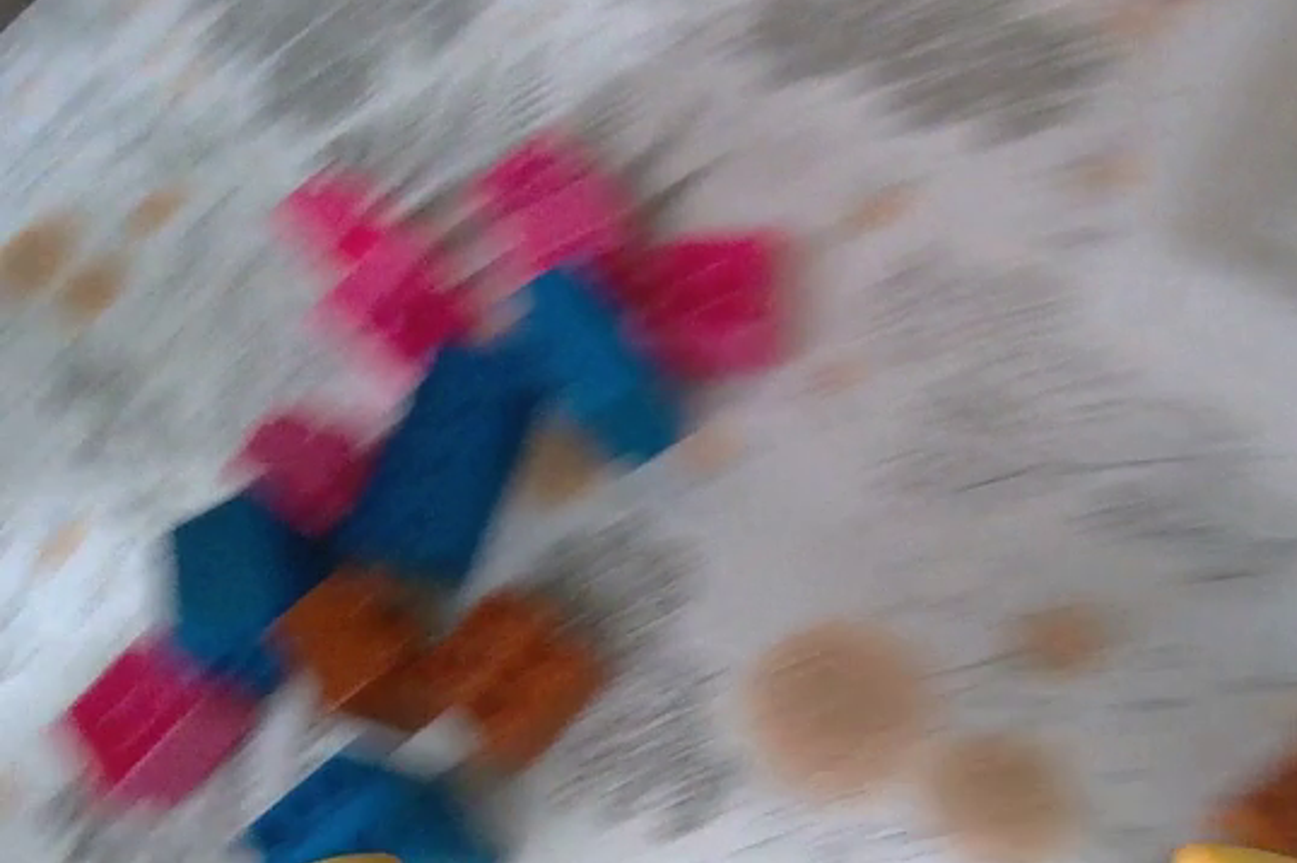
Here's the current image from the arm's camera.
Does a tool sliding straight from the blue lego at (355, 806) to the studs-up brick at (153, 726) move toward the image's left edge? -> Yes
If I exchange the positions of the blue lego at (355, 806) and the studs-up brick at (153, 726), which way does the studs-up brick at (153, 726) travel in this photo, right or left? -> Right
